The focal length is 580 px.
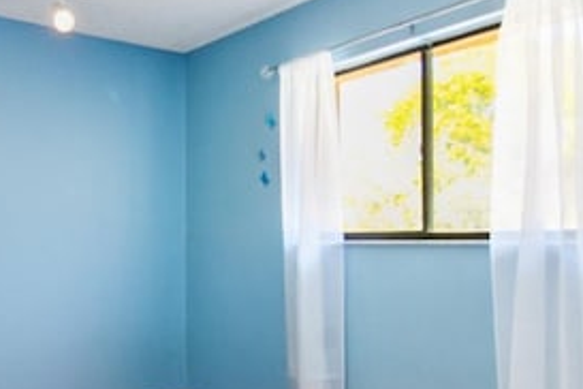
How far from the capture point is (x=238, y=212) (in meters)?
3.79

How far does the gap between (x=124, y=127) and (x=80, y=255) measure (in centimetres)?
93

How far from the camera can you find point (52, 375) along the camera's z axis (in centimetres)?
339

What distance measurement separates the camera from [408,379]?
9.07ft

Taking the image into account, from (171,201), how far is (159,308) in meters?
0.78

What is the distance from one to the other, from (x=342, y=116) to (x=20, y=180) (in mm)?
1940

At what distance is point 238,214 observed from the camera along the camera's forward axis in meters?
3.79

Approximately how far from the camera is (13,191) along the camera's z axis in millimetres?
3348

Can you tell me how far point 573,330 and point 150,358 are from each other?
107 inches

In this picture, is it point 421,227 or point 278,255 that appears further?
point 278,255

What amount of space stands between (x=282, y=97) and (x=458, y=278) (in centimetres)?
138

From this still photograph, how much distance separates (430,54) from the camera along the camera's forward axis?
292cm

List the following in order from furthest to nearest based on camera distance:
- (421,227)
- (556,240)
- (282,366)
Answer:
(282,366)
(421,227)
(556,240)

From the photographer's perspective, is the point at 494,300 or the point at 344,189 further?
the point at 344,189

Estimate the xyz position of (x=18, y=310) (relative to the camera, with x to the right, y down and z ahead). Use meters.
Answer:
(-1.67, 0.71, 3.29)

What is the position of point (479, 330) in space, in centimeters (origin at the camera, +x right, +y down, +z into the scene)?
(78, 60, 256)

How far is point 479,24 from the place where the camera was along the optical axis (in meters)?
2.75

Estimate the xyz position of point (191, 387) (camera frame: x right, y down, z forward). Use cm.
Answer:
(-74, 142, 404)

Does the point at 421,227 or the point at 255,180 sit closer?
the point at 421,227

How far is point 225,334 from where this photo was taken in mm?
3802

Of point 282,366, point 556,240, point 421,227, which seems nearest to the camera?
point 556,240

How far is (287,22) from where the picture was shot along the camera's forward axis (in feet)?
11.7

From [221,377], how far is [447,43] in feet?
7.94
